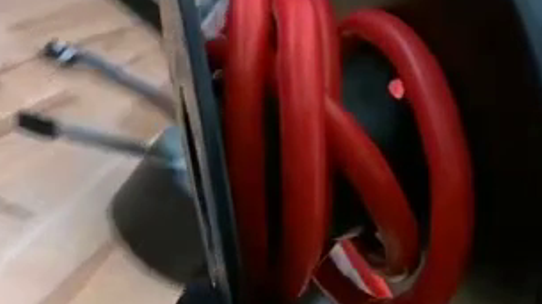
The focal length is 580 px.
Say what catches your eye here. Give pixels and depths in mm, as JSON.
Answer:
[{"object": "small black spool", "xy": [514, 116], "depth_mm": 92}]

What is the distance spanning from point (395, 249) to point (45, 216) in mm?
329

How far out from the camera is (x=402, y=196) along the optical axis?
96 millimetres

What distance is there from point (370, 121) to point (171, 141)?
317mm

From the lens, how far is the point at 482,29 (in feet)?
0.32

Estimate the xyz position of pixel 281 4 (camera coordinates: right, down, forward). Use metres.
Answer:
(0.001, -0.024, 0.097)

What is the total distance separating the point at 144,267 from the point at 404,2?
334mm

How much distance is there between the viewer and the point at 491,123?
9.5 centimetres

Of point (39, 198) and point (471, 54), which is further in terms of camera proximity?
point (39, 198)

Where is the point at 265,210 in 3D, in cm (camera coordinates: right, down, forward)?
(-0.1, 0.9, 9.0)

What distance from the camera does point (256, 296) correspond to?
91 millimetres

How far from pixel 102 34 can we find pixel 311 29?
63.3cm

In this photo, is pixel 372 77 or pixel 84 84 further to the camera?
pixel 84 84

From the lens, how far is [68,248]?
366mm

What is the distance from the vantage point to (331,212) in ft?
0.30

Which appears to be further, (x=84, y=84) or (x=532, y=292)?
(x=84, y=84)

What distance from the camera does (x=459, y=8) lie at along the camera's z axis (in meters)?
0.10

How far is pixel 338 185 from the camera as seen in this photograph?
0.10 m
